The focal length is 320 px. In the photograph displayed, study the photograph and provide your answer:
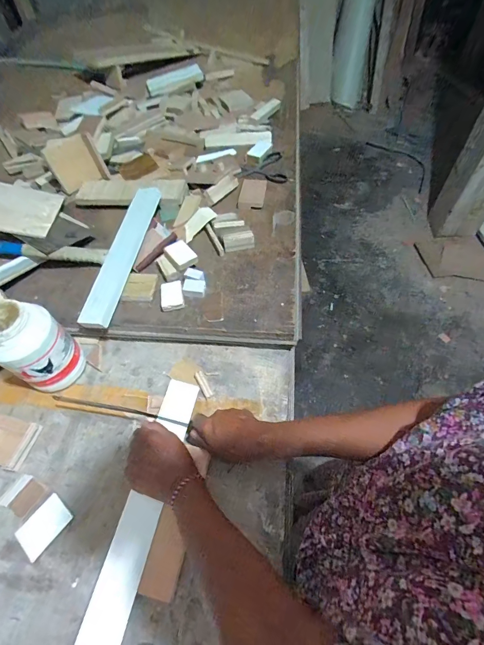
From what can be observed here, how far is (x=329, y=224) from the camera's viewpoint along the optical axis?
6.643 feet

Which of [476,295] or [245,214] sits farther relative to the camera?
[476,295]

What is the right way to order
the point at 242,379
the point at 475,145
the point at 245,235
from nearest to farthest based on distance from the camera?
1. the point at 242,379
2. the point at 245,235
3. the point at 475,145

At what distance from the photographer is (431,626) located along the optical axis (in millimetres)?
194

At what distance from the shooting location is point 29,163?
0.854 m

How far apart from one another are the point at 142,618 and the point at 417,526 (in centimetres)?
34.7

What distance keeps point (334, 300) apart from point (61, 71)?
61.03 inches

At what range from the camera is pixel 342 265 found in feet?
6.024

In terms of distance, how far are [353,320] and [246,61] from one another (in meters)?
1.158

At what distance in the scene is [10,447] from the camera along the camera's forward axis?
1.571 feet

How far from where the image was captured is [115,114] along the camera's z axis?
941mm

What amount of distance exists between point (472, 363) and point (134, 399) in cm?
152.3

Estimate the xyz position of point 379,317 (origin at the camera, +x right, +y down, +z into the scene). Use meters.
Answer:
(0.695, -0.027, 1.635)

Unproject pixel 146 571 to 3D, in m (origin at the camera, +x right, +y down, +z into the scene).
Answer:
(-0.116, 0.302, 0.393)

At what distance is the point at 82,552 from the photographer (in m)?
0.425

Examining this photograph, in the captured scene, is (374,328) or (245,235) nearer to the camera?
(245,235)

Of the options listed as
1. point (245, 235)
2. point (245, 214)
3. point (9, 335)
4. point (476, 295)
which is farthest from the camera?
point (476, 295)

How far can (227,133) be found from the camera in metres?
0.866

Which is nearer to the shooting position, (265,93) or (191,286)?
(191,286)

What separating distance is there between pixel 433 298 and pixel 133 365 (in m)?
1.627

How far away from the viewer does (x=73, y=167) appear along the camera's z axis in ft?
2.548

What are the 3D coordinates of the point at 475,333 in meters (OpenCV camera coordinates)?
(1.109, 0.050, 1.541)

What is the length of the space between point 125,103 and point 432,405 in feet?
3.751
